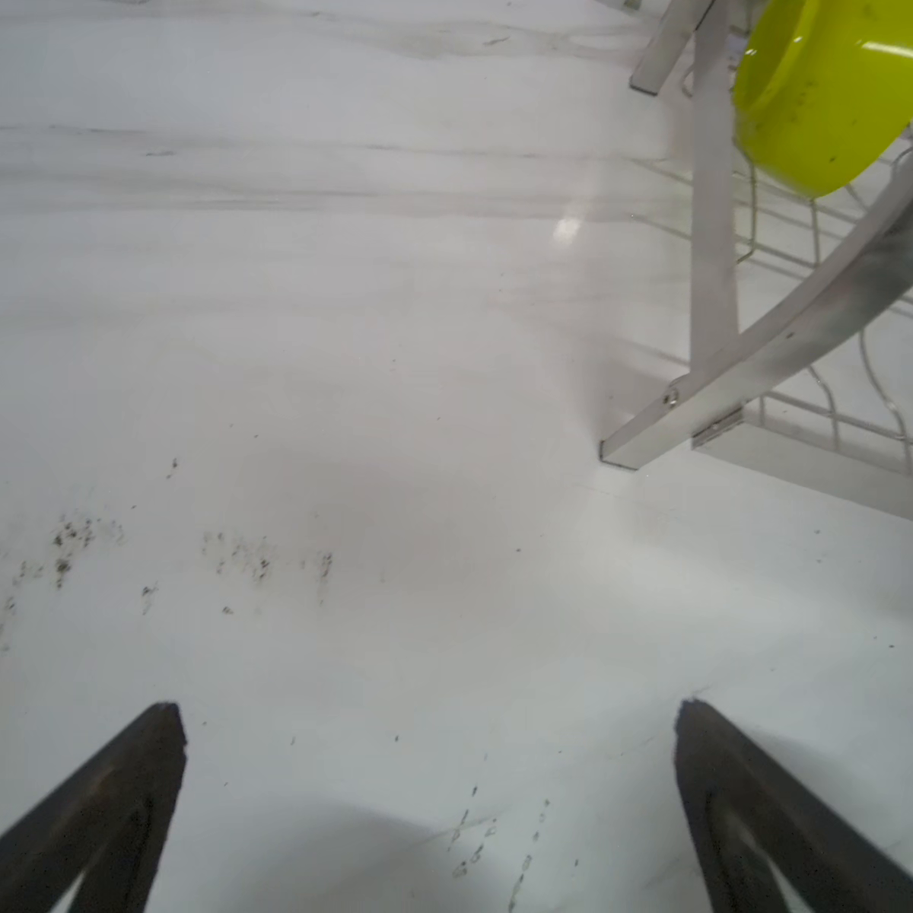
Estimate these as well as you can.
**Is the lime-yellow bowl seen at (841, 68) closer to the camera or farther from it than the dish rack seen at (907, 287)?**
farther

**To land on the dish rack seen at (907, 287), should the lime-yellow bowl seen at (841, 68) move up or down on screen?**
down

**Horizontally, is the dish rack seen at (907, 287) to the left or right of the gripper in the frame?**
right

